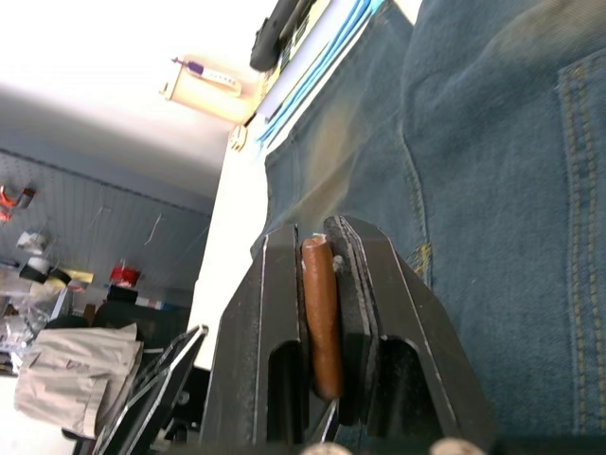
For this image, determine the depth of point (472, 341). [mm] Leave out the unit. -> 187
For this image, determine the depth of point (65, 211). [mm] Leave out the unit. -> 1049
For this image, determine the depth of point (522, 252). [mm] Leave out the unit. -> 181
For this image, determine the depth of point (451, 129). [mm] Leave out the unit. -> 238
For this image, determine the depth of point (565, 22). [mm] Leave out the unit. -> 190
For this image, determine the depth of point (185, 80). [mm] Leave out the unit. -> 749
